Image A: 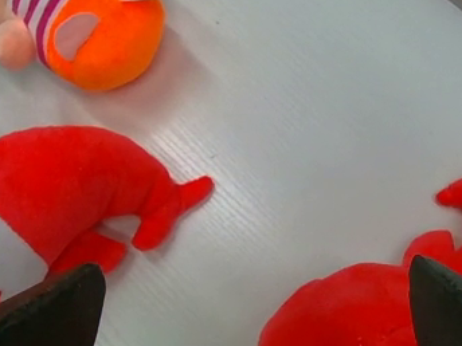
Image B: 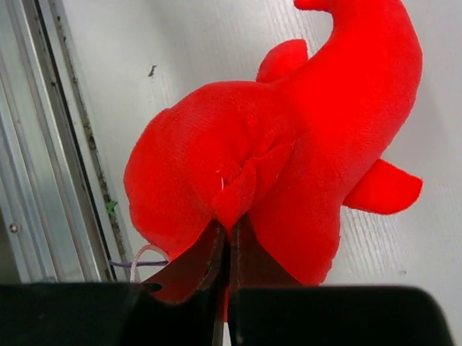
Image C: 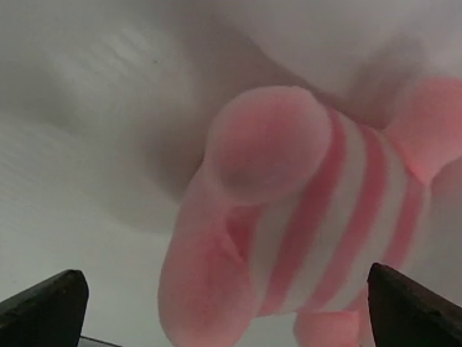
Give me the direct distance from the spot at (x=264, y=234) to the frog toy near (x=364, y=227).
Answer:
0.036 m
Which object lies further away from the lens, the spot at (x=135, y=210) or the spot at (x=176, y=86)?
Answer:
the spot at (x=135, y=210)
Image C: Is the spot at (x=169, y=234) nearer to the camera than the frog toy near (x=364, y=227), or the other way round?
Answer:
the frog toy near (x=364, y=227)
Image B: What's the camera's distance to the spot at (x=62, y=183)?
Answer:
0.359 m
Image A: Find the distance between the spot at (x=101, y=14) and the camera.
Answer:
0.312 m
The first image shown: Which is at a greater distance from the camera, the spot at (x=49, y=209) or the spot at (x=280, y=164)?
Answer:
the spot at (x=280, y=164)
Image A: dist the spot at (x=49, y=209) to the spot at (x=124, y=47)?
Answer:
0.106 m
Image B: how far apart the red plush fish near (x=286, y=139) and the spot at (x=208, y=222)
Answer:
0.046 m
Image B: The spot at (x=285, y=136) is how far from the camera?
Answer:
0.143 m
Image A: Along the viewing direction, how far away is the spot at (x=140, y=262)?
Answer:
0.341 m
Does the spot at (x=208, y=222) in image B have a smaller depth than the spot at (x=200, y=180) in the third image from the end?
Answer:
yes
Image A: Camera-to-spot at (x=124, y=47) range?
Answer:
0.322 m
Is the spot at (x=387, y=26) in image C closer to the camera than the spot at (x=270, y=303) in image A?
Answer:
yes
